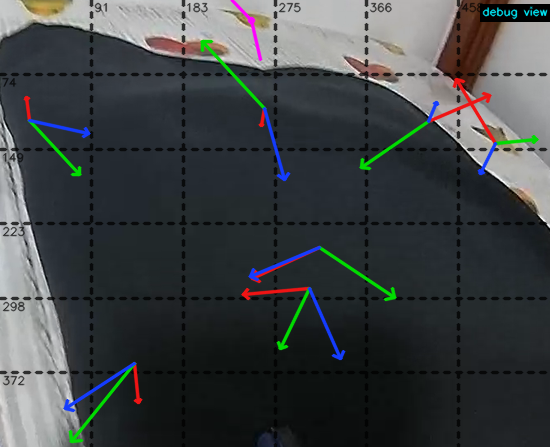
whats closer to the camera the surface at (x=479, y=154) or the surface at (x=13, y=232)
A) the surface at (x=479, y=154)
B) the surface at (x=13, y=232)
B
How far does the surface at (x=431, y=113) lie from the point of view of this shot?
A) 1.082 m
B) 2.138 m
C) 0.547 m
C
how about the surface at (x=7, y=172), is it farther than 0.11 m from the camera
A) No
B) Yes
B
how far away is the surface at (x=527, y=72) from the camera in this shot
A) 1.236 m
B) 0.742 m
B
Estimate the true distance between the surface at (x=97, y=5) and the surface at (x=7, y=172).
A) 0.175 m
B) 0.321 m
B
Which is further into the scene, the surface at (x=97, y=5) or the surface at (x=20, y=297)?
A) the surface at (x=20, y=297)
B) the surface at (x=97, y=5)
B
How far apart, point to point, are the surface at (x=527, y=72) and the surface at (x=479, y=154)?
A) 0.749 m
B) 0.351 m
B
